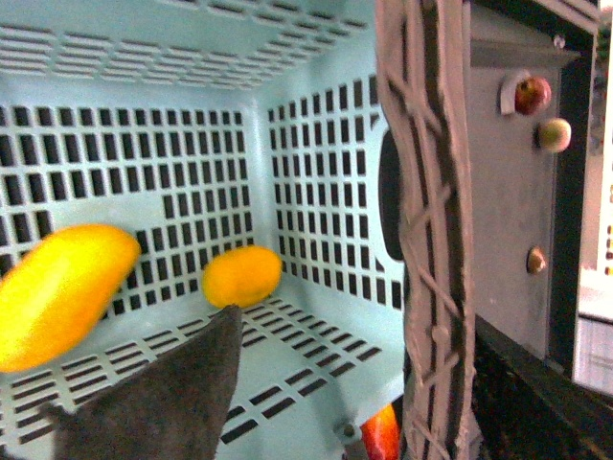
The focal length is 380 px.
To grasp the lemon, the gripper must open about 84 millimetres.
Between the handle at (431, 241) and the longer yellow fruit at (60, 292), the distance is 264 millimetres.
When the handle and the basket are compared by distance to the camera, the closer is the handle.
